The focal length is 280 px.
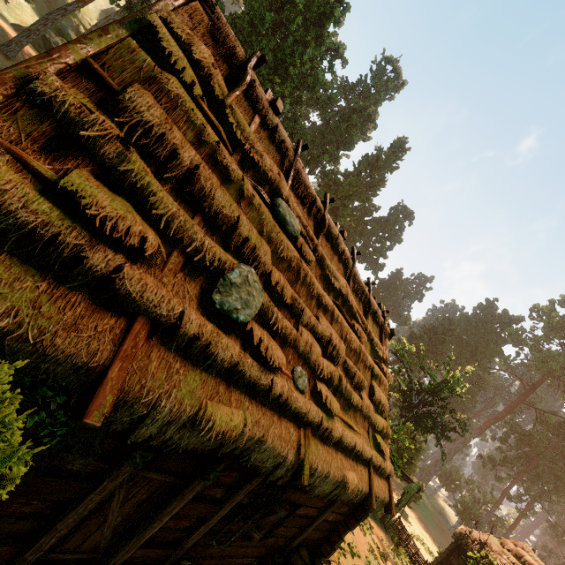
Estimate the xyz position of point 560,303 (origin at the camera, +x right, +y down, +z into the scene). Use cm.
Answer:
(5092, 380, 5181)

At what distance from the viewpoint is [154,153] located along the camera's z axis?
142 inches

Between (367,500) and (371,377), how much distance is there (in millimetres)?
3374

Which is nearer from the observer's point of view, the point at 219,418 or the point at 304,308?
the point at 219,418

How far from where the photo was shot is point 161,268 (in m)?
3.37

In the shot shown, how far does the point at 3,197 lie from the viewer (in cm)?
213

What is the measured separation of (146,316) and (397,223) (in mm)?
57362

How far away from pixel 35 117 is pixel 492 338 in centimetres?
7181

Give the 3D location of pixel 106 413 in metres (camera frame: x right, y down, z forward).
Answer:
(-1.55, 1.15, 2.48)

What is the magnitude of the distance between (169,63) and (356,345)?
24.9 feet

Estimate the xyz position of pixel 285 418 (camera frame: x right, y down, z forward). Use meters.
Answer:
(0.06, 2.43, 5.04)

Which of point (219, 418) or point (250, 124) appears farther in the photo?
point (250, 124)

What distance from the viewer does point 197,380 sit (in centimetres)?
355

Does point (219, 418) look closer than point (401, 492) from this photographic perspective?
Yes

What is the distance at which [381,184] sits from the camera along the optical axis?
151ft

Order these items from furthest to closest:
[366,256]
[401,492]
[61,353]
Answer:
[366,256] → [401,492] → [61,353]

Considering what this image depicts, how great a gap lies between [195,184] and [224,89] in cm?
214

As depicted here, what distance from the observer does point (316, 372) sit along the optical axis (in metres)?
6.31

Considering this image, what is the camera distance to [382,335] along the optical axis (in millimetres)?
11266

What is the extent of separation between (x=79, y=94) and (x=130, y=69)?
83 centimetres

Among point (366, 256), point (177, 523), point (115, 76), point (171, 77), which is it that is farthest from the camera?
point (366, 256)

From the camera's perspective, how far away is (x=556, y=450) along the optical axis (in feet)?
162

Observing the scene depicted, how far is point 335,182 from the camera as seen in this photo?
43594 millimetres
